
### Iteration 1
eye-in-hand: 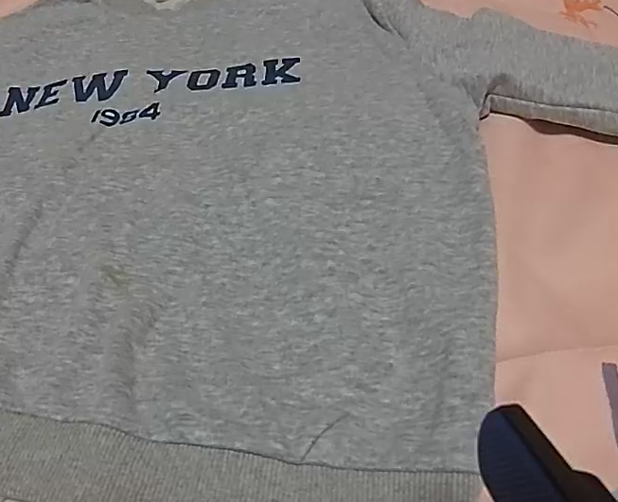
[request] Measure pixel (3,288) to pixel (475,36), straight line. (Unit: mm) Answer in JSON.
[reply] {"value_mm": 350}
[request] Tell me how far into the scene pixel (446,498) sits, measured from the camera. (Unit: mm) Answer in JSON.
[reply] {"value_mm": 191}
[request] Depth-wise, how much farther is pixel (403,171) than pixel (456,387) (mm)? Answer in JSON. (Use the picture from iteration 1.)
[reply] {"value_mm": 89}
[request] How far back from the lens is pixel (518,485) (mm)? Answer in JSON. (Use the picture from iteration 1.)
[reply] {"value_mm": 94}

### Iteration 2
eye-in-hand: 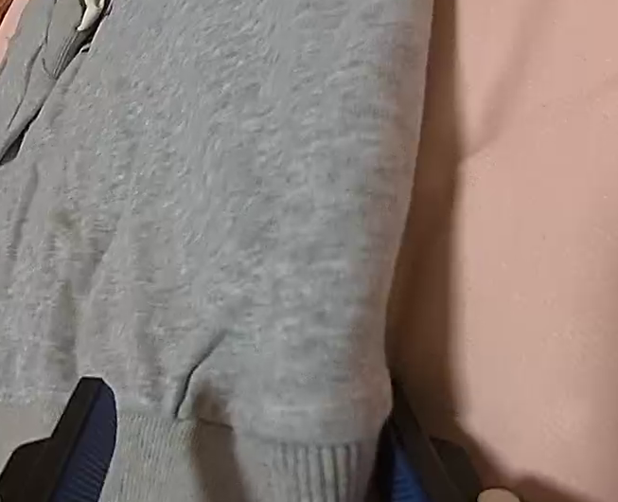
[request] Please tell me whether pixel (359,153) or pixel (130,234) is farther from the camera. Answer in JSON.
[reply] {"value": "pixel (130,234)"}

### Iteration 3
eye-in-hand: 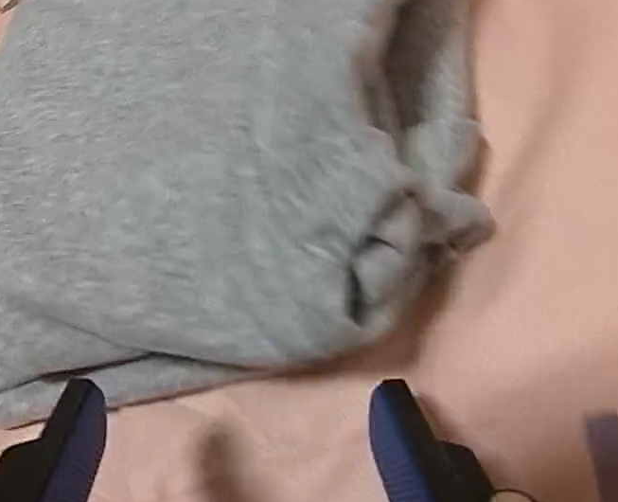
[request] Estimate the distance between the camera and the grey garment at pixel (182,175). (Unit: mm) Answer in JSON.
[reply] {"value_mm": 155}
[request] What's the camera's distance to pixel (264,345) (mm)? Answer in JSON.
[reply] {"value_mm": 129}
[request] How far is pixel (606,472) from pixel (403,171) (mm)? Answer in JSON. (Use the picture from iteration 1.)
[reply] {"value_mm": 184}
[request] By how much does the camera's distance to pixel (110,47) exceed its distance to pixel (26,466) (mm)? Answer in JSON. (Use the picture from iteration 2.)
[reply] {"value_mm": 188}
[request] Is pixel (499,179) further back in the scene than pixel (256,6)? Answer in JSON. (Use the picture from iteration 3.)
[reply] {"value": false}
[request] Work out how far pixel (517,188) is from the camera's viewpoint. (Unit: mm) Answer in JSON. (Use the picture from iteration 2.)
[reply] {"value_mm": 101}
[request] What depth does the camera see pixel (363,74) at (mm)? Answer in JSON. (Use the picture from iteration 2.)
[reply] {"value_mm": 113}
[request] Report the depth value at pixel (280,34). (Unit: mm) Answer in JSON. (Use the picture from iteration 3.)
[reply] {"value_mm": 162}
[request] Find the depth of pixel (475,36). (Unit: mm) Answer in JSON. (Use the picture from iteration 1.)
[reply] {"value_mm": 391}
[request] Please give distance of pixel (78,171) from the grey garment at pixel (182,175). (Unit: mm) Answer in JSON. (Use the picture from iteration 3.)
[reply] {"value_mm": 50}
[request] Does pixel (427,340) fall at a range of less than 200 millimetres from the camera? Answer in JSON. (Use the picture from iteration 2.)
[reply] {"value": true}
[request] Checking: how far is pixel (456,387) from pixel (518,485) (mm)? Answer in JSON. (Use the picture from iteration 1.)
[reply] {"value_mm": 130}
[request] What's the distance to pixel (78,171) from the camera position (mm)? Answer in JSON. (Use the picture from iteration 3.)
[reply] {"value_mm": 182}
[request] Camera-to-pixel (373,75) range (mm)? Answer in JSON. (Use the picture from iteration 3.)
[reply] {"value_mm": 138}
